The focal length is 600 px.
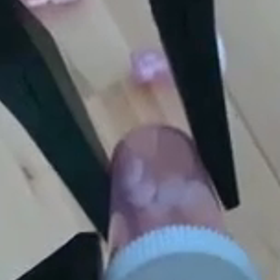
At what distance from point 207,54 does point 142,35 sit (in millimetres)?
294

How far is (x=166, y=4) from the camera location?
135 millimetres

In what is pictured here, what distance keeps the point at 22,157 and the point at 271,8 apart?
0.667ft

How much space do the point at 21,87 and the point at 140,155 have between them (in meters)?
0.032

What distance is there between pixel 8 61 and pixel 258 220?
289 millimetres

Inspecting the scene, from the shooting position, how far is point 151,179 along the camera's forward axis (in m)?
0.117

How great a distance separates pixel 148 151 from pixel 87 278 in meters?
0.047

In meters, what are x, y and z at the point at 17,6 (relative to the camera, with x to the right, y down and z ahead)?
(-0.028, -0.031, 0.138)

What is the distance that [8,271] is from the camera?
394 mm

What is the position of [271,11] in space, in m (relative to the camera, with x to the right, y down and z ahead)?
(0.093, -0.090, 0.424)

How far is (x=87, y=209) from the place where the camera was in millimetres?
139

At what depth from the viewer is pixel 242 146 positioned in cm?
40.5

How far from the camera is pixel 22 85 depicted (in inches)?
5.34

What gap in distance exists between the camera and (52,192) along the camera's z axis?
404 mm

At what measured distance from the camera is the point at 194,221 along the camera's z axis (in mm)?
97

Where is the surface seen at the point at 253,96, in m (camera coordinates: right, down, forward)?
(0.078, -0.030, 0.412)

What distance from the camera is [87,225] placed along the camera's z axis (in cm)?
39.8
